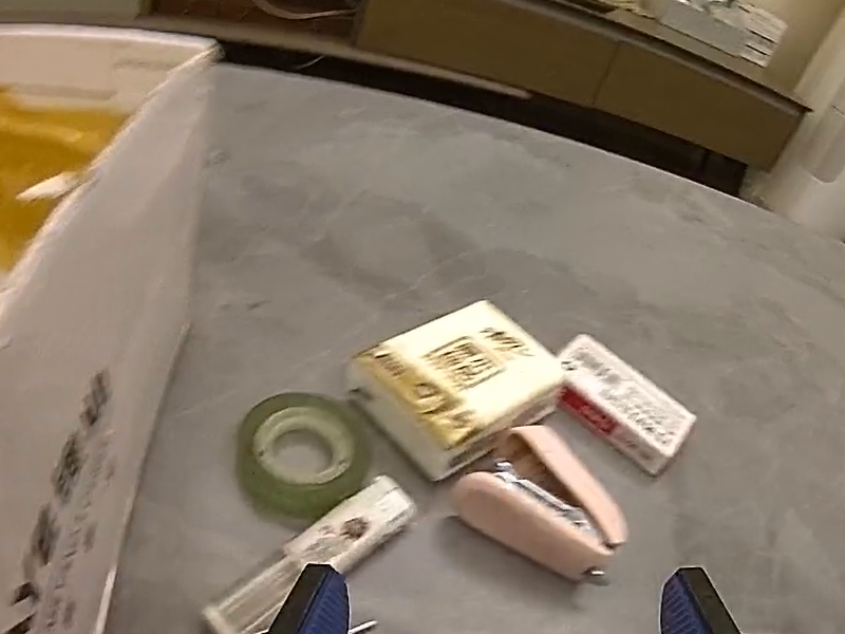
### For my lab report, what is the width of the green tape roll? Round it. Say it as you would aloud.
five centimetres

### Any idea how far the green tape roll seen at (283, 491) is from the box seen at (465, 376)? Round it. Say it as you would aloud.
eight centimetres

### closer one? the green tape roll / the box seen at (465, 376)
the green tape roll

